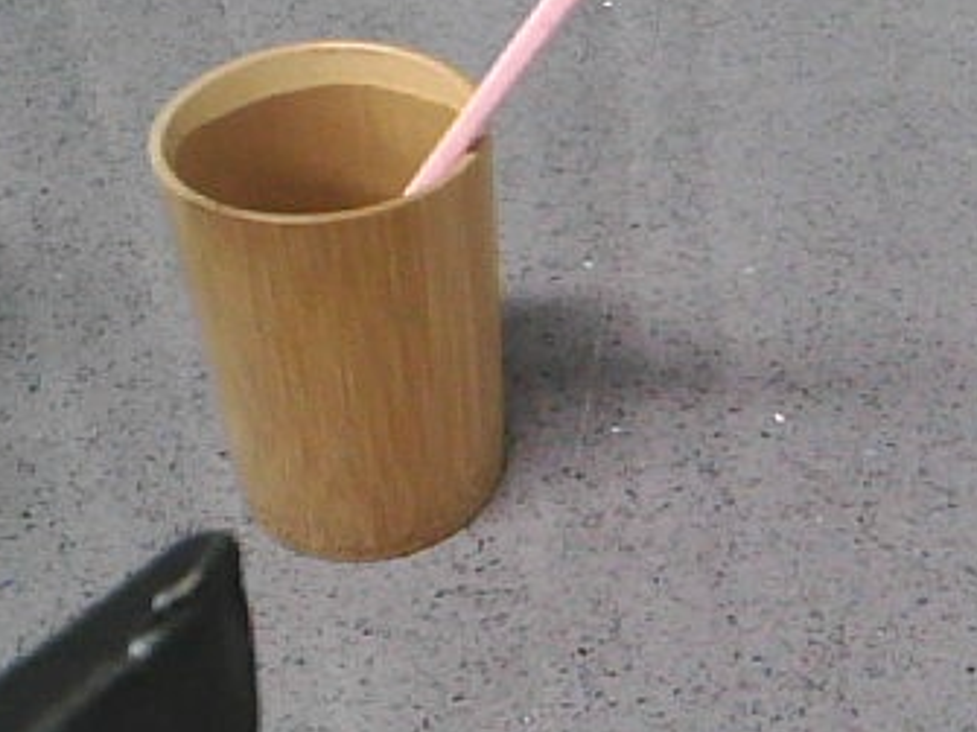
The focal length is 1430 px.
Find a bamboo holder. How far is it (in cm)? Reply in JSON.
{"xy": [348, 298], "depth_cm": 34.9}
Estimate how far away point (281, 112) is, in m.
0.394
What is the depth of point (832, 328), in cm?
50.5
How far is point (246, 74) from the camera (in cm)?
38.4
